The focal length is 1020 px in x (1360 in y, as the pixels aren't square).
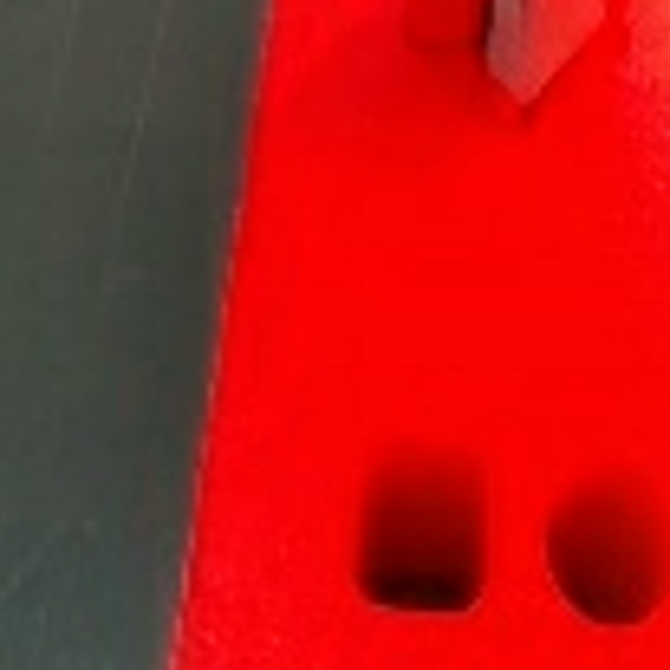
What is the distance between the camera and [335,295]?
154 millimetres

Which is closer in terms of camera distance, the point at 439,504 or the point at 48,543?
the point at 439,504

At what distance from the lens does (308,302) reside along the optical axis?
154 millimetres

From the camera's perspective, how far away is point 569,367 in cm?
14.9

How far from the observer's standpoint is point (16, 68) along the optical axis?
0.237 metres

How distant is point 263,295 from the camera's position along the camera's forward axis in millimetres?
154

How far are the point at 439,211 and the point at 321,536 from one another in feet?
0.139

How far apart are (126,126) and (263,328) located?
0.091m

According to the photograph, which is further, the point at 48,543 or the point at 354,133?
the point at 48,543

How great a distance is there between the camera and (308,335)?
15.2cm

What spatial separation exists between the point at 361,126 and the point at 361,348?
0.030 m

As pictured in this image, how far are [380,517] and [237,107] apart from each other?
0.333 ft

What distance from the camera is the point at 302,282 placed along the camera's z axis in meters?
0.155

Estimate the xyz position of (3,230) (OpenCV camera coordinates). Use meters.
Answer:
(-0.071, -0.017, 0.222)

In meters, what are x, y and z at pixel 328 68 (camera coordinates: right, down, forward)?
(-0.001, -0.034, 0.170)

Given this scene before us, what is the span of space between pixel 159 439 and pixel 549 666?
9.4 centimetres

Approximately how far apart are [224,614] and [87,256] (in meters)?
0.098

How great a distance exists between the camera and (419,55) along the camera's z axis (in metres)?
0.169

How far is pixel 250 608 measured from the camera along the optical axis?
13.8 centimetres

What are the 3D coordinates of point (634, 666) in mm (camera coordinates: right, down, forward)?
(39, 32, 134)
